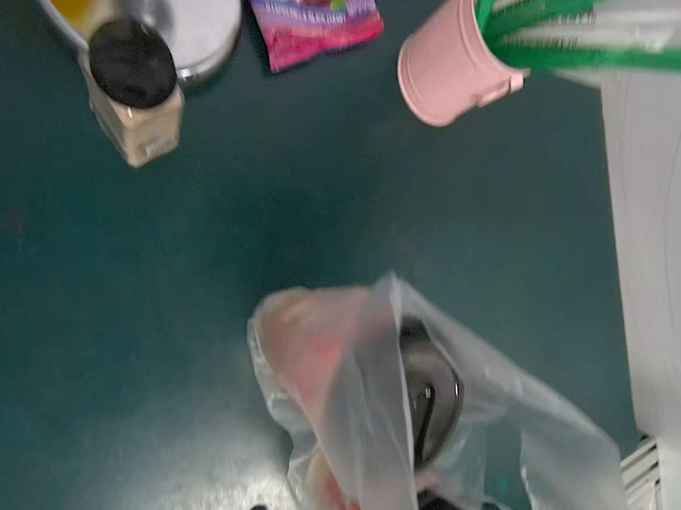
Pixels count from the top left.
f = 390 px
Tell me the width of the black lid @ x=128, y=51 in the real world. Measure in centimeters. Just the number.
4.2

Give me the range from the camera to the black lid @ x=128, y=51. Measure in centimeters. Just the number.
21.0

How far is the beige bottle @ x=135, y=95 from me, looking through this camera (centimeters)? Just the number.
21.1

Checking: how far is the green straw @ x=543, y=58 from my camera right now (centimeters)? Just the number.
30.9

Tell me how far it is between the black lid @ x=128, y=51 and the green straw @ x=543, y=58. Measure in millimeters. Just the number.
290

